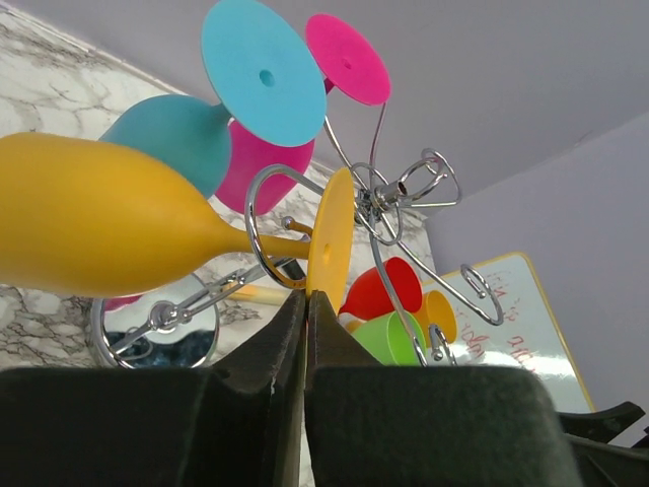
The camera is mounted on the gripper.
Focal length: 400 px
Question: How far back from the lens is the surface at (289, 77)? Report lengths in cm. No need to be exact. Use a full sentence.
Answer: The camera sees the surface at (289, 77) at a depth of 21 cm.

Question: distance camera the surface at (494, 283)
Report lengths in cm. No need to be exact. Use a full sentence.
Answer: The estimated depth of the surface at (494, 283) from the camera is 76 cm.

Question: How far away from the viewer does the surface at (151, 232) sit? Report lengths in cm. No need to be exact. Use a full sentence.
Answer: From the lens, the surface at (151, 232) is about 13 cm away.

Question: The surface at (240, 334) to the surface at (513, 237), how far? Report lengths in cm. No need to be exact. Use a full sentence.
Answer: The distance from the surface at (240, 334) to the surface at (513, 237) is 70 cm.

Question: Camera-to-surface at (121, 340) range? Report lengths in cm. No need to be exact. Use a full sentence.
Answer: The z-distance from the camera to the surface at (121, 340) is 40 cm.

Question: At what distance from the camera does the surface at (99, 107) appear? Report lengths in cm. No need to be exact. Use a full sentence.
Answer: The depth of the surface at (99, 107) is 50 cm.

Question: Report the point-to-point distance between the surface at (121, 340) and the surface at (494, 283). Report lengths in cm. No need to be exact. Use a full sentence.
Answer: Taking depth into account, the surface at (121, 340) and the surface at (494, 283) are 64 cm apart.

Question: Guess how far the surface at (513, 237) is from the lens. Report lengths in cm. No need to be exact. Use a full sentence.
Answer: The surface at (513, 237) lies at roughly 94 cm from the camera.

